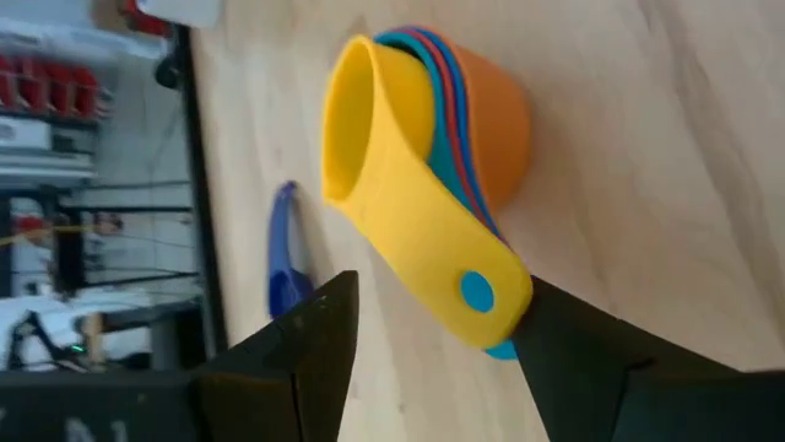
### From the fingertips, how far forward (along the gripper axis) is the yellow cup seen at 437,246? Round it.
1 cm

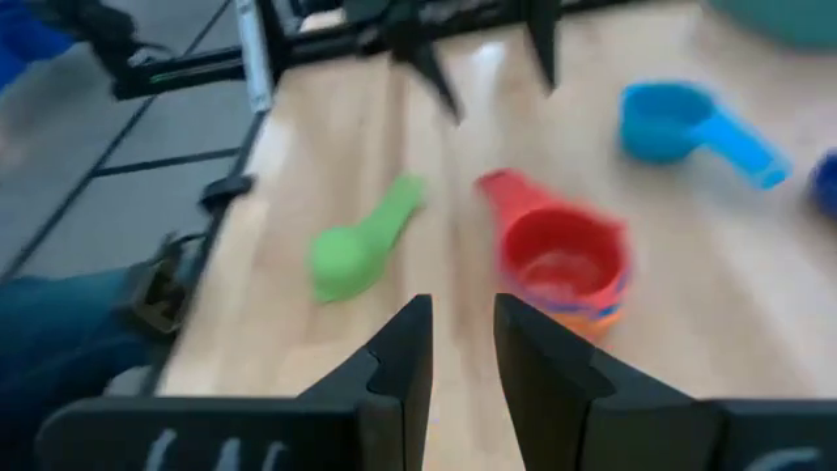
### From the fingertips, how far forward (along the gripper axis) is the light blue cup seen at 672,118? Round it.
28 cm

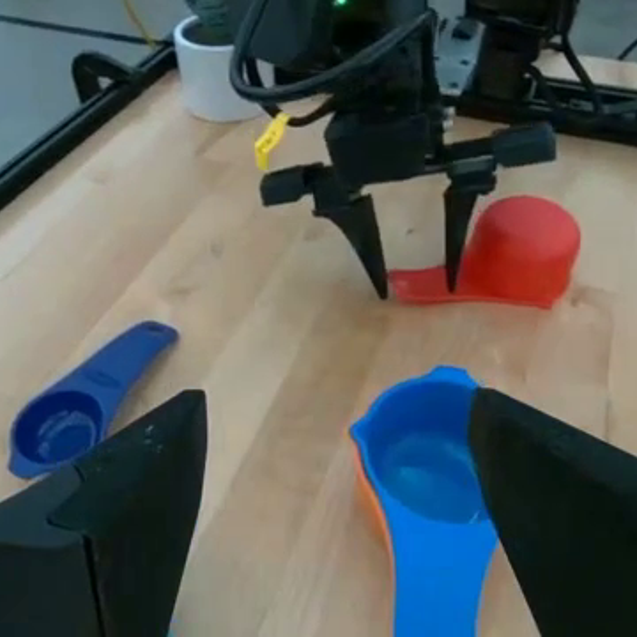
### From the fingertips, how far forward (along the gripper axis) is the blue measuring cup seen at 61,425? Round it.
20 cm

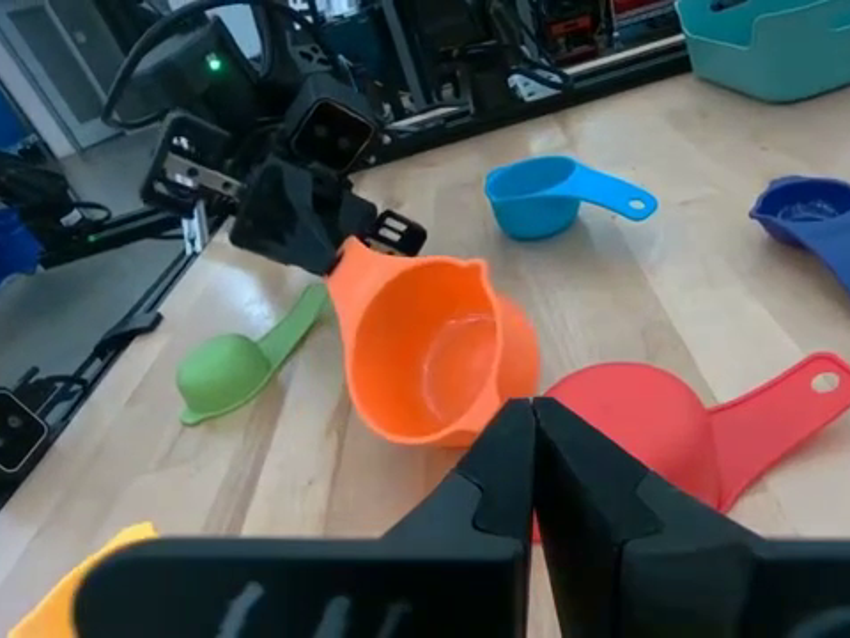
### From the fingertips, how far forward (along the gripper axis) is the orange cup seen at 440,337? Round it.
17 cm

